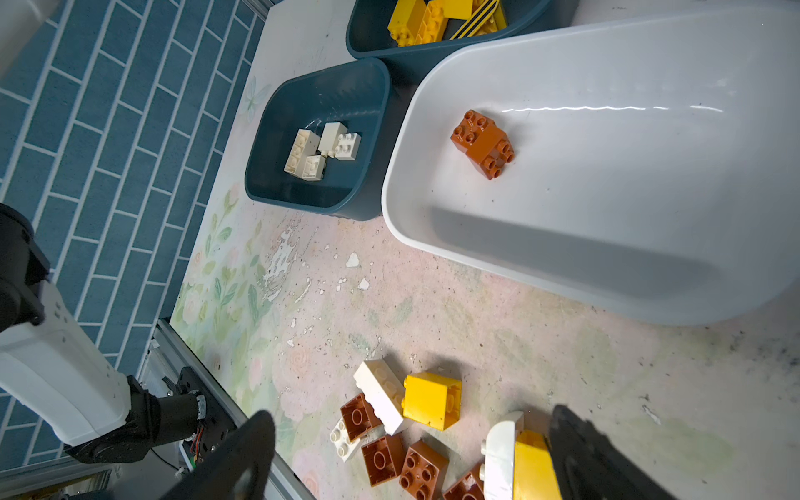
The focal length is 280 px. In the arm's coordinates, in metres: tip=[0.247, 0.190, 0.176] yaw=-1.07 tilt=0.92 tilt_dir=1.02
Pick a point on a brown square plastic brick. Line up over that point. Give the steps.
Brown square plastic brick: at (423, 473)
Spot straight below the gripper: (516, 380)
Offset right in the picture ≈ -0.076 m
Offset up in the picture ≈ -0.069 m
Picture right, in the arm's axes = (cos(yaw), sin(yaw)) = (cos(-1.07), sin(-1.07)) = (0.480, -0.877)
Picture up, in the arm's axes = (-sin(yaw), cos(yaw)) = (0.877, 0.480)
Move = offset right * picture right + offset up * picture up = -0.076 * (0.480, -0.877) + (-0.069) * (0.877, 0.480) = (-0.097, 0.034) m
Target = tip + move = (0.247, 0.190) + (-0.097, 0.034) = (0.150, 0.224) m
Distance to move = sqrt((-0.097)^2 + 0.034^2) = 0.103 m
Lined up before the move (within 0.02 m)? 0.103 >= 0.02, so no
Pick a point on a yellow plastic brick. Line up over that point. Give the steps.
Yellow plastic brick: at (431, 403)
Spot straight below the gripper: (516, 380)
Offset right in the picture ≈ -0.060 m
Offset up in the picture ≈ -0.016 m
Picture right, in the arm's axes = (cos(yaw), sin(yaw)) = (cos(-1.07), sin(-1.07)) = (0.480, -0.877)
Picture up, in the arm's axes = (-sin(yaw), cos(yaw)) = (0.877, 0.480)
Move = offset right * picture right + offset up * picture up = -0.060 * (0.480, -0.877) + (-0.016) * (0.877, 0.480) = (-0.043, 0.045) m
Target = tip + move = (0.247, 0.190) + (-0.043, 0.045) = (0.204, 0.235) m
Distance to move = sqrt((-0.043)^2 + 0.045^2) = 0.062 m
Lined up before the move (within 0.02 m)? 0.062 >= 0.02, so no
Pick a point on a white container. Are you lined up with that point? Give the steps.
White container: at (640, 211)
Spot straight below the gripper: (516, 380)
Offset right in the picture ≈ 0.101 m
Offset up in the picture ≈ 0.111 m
Picture right, in the arm's axes = (cos(yaw), sin(yaw)) = (cos(-1.07), sin(-1.07)) = (0.480, -0.877)
Picture up, in the arm's axes = (-sin(yaw), cos(yaw)) = (0.877, 0.480)
Move = offset right * picture right + offset up * picture up = 0.101 * (0.480, -0.877) + 0.111 * (0.877, 0.480) = (0.146, -0.035) m
Target = tip + move = (0.247, 0.190) + (0.146, -0.035) = (0.393, 0.155) m
Distance to move = sqrt(0.146^2 + (-0.035)^2) = 0.150 m
Lined up (within 0.02 m)? 0.150 >= 0.02, so no
